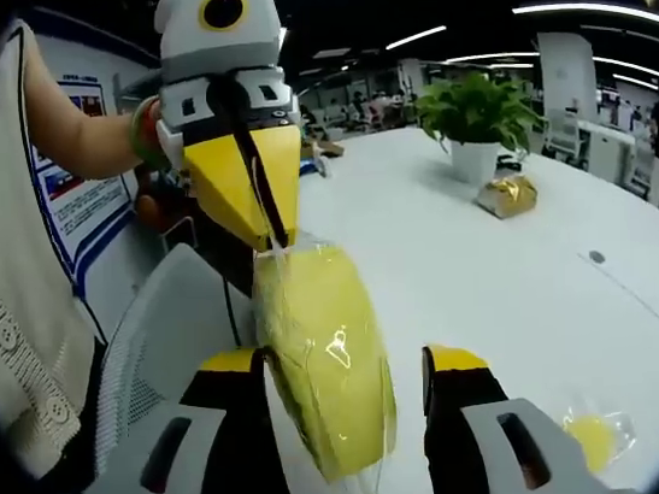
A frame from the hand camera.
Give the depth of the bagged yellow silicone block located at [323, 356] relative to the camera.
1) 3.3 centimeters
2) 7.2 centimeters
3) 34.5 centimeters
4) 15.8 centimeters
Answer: 2
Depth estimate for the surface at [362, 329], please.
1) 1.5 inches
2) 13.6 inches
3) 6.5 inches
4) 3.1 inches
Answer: 4
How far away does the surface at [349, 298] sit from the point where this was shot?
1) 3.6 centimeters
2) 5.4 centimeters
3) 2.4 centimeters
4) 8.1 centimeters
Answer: 4
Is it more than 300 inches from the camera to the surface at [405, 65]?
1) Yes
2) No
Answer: 2
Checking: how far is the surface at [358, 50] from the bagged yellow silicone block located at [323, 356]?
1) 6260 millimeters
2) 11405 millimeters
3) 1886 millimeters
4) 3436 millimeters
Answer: 1
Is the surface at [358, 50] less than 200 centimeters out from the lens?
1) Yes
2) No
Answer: 2
